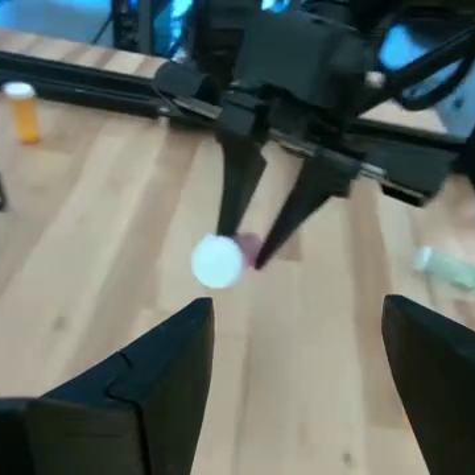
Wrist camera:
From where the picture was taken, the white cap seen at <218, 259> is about 0.21 m away.
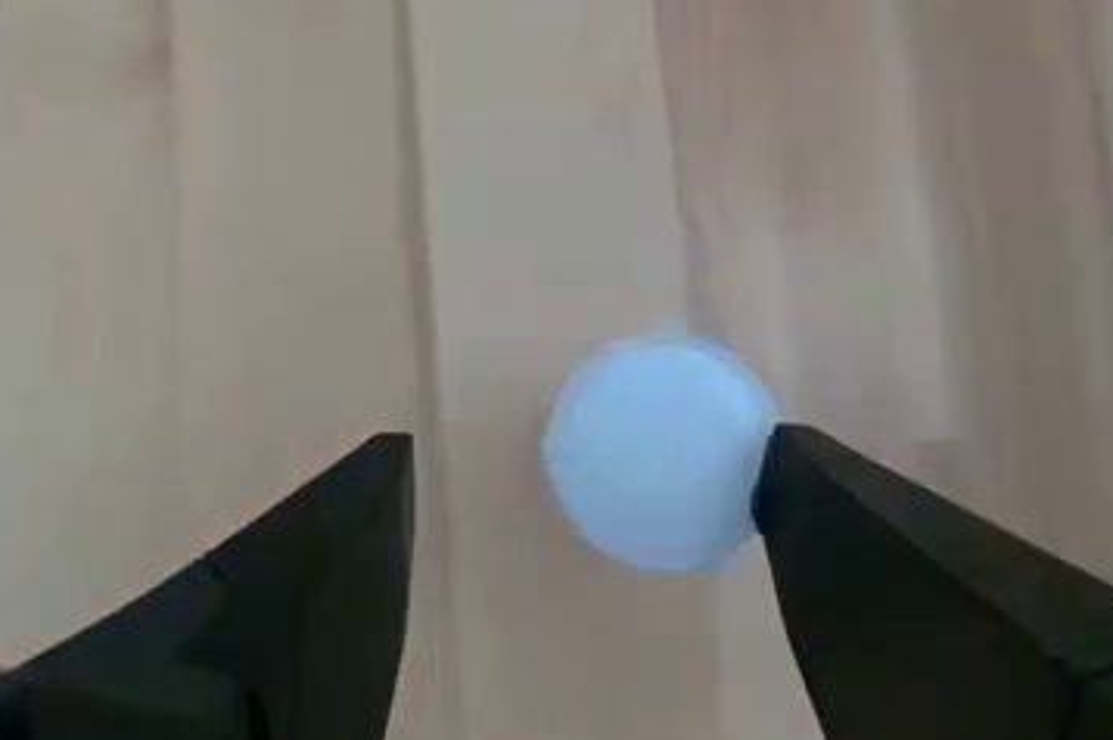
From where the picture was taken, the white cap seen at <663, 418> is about 0.11 m away.
